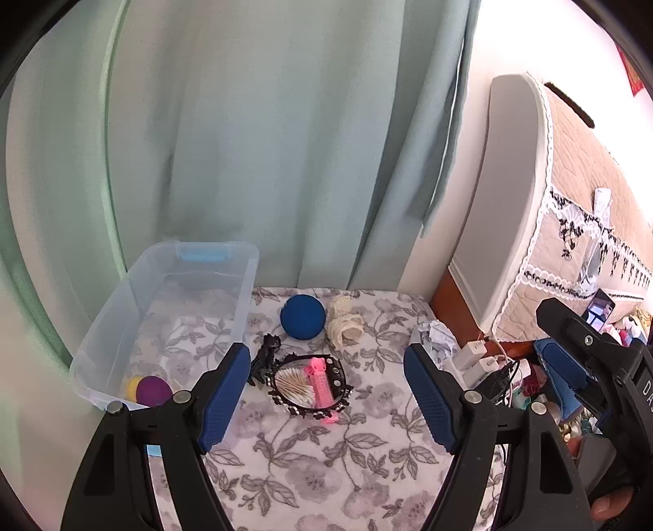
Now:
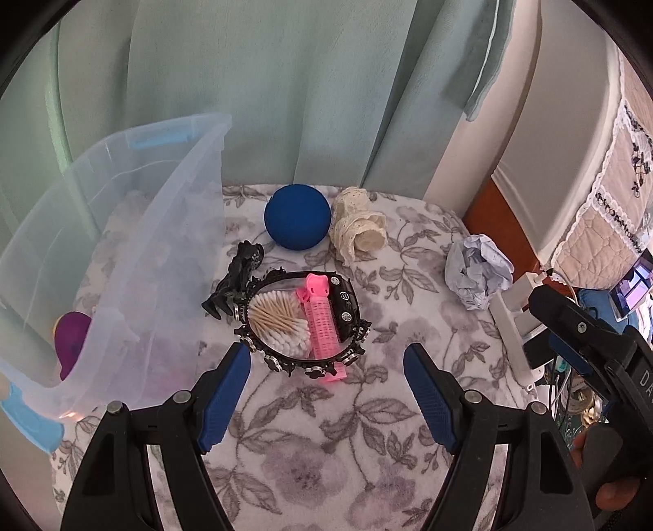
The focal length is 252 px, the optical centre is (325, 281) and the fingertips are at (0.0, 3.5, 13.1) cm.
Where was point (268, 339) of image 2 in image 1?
[288, 397]
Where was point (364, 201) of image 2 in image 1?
[348, 305]
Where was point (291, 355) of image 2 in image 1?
[303, 406]
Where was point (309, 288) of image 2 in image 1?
[313, 366]
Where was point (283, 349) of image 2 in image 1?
[298, 402]
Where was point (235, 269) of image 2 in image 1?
[263, 354]
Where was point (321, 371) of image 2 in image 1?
[322, 414]
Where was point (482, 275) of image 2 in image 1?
[433, 349]
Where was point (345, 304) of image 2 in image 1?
[336, 375]
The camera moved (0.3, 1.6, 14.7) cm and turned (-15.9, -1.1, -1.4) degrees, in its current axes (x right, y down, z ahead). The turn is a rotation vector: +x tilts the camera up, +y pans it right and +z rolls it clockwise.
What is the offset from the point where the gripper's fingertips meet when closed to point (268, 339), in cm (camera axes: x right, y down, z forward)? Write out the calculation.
In image 1: (288, 397)
Lens distortion: too large to triangulate
Depth ≈ 21.4 cm
Right of the camera ≈ -5.0 cm
Down from the camera ≈ 5.1 cm
Offset = (right, down, depth) − fingertips = (-5.0, 5.1, 21.4) − (0.0, 3.5, 13.1) = (-5.0, 1.6, 8.3) cm
Between the fingers? no
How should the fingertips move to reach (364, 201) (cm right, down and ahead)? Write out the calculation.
In image 1: (348, 305)
Lens distortion: too large to triangulate
Depth ≈ 29.4 cm
Right of the camera ≈ 4.7 cm
Down from the camera ≈ -9.7 cm
Offset = (right, down, depth) − fingertips = (4.7, -9.7, 29.4) − (0.0, 3.5, 13.1) = (4.7, -13.2, 16.3) cm
Between the fingers? no
